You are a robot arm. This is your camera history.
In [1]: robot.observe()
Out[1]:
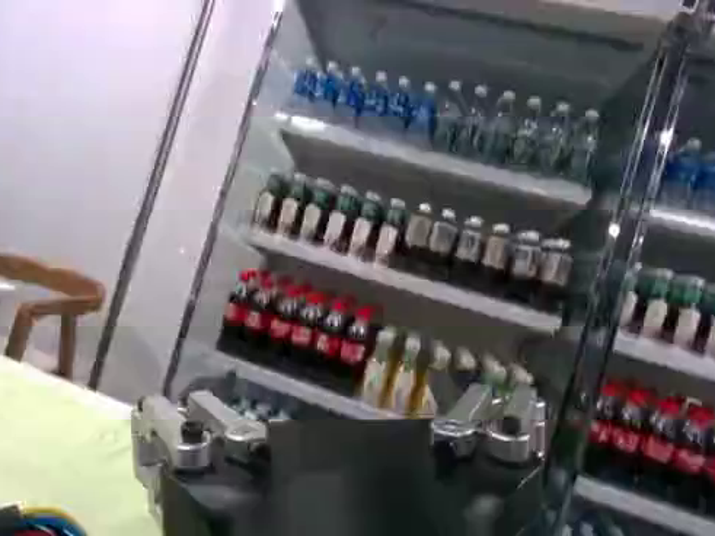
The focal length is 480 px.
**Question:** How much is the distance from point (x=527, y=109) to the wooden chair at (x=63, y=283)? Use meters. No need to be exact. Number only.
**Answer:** 1.6

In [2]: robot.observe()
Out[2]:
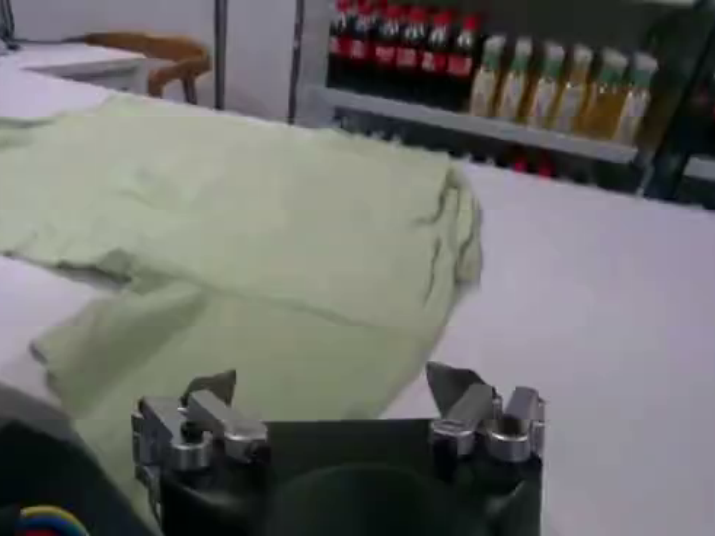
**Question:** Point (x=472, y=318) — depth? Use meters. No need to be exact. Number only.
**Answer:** 0.4

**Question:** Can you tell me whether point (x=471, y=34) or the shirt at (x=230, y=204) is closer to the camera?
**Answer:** shirt at (x=230, y=204)

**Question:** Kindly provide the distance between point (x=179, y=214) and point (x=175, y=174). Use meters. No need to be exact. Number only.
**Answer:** 0.1

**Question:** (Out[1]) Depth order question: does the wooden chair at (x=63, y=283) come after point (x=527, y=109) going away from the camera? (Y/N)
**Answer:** Y

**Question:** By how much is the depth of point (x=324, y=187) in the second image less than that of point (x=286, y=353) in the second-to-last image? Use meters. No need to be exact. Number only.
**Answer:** 0.8

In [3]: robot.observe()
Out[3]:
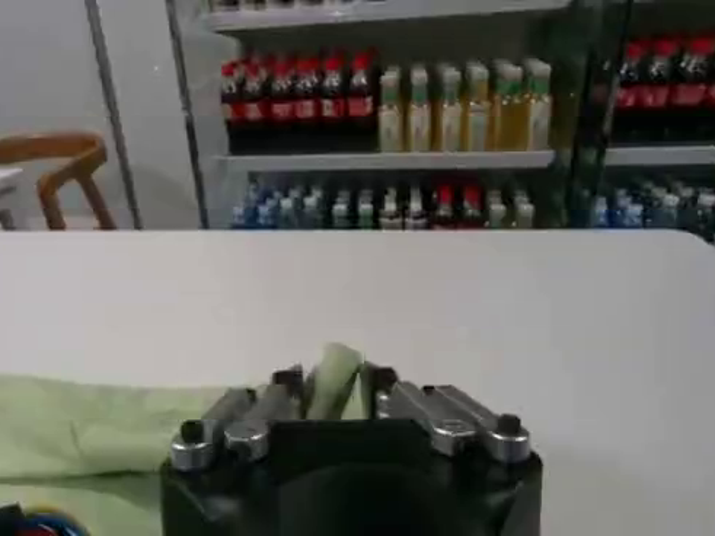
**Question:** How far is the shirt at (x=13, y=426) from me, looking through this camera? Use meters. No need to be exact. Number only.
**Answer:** 0.3

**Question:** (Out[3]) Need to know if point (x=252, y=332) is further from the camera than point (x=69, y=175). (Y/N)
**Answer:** N

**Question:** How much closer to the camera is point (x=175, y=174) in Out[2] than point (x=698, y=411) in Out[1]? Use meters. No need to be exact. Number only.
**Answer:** 0.7

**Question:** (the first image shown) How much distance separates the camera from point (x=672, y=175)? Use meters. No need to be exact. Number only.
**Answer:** 1.3

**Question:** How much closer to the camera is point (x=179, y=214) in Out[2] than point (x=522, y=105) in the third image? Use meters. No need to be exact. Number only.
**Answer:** 0.8

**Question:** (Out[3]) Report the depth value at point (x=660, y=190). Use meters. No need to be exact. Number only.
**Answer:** 1.3

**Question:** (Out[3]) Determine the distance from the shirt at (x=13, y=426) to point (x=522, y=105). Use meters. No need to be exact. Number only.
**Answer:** 1.2

